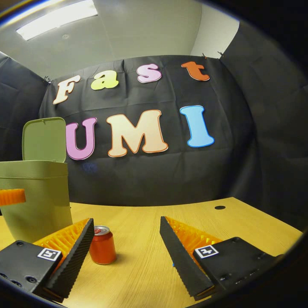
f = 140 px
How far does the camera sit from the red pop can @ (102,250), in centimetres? 20.7 centimetres
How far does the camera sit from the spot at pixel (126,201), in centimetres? 78.0 centimetres
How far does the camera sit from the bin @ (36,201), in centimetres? 19.8 centimetres
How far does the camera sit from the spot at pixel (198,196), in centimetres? 75.3 centimetres
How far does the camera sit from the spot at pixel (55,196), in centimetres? 26.1 centimetres
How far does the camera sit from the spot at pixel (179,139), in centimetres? 79.1 centimetres
